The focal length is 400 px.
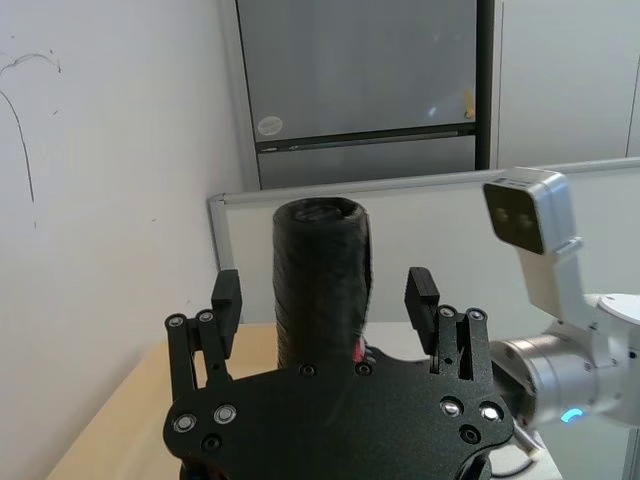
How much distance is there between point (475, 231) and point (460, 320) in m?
0.73

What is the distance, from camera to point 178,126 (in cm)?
70.7

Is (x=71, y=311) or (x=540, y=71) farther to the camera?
(x=540, y=71)

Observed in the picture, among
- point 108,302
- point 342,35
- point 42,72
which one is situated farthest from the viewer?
point 342,35

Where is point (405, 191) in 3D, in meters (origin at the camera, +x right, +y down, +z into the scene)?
(0.173, -0.108, 0.805)

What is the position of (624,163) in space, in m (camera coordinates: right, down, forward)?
(0.605, -0.162, 0.776)

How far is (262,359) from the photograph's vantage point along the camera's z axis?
570mm

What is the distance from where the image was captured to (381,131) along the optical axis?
1.03 meters

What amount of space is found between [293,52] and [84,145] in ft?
2.18

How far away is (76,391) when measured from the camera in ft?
1.43

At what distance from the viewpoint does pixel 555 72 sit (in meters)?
0.91

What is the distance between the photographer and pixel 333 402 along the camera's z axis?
0.10 meters

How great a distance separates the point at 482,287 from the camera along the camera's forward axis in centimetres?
85.9

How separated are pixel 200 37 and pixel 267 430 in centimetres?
89.7

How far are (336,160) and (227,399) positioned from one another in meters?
0.99

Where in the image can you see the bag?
[320, 279]

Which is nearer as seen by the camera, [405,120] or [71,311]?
[71,311]

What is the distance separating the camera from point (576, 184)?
789 millimetres
